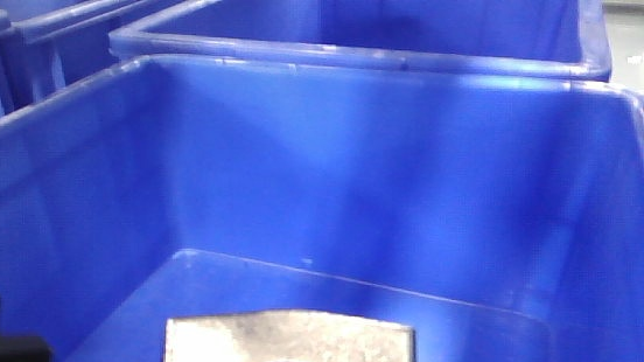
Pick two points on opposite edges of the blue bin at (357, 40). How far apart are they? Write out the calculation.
True size ~ 35.7 cm
Opposite edges: (111, 40), (607, 40)
Apparent size = 607 - 111 = 496 px
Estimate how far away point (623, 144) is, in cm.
31.2
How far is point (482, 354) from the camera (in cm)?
38.1
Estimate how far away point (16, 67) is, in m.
0.491
